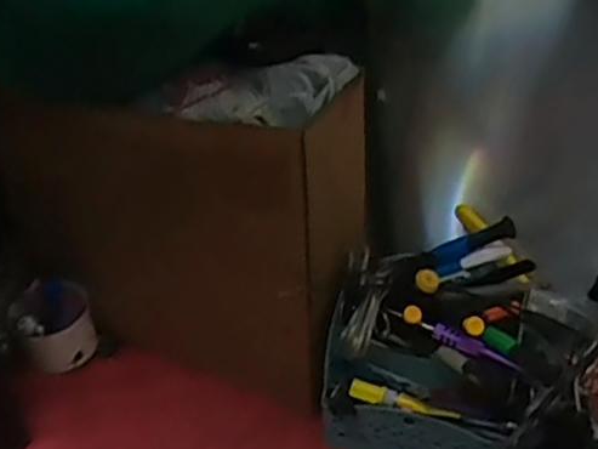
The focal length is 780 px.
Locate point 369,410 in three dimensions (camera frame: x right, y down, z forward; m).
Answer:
(0.051, 0.135, 0.565)

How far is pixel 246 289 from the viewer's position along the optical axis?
0.57 meters

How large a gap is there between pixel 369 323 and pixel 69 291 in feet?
0.86

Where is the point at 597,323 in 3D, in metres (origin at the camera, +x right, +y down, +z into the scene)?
(0.211, 0.070, 0.549)

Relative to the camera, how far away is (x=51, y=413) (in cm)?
62.5

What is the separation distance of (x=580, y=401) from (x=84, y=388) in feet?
1.28

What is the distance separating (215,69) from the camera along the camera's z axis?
0.50 m

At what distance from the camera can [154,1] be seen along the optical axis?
1.284 ft

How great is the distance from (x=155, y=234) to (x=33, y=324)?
14.1 centimetres

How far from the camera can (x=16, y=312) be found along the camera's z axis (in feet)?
2.18

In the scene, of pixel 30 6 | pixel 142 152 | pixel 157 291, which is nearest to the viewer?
pixel 30 6

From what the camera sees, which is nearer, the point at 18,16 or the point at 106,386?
the point at 18,16

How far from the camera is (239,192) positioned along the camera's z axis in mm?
520

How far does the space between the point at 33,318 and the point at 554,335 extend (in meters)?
0.41

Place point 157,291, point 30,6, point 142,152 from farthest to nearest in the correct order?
point 157,291 → point 142,152 → point 30,6

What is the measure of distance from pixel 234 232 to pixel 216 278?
2.01 inches

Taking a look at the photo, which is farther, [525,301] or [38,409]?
[38,409]

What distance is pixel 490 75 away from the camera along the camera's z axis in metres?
0.75

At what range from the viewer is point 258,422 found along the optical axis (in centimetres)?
61.2

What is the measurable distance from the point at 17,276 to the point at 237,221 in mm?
232

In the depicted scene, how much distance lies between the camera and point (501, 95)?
2.510ft

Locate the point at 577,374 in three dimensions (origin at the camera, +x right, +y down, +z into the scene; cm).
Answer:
(19.1, 10.3, 53.1)
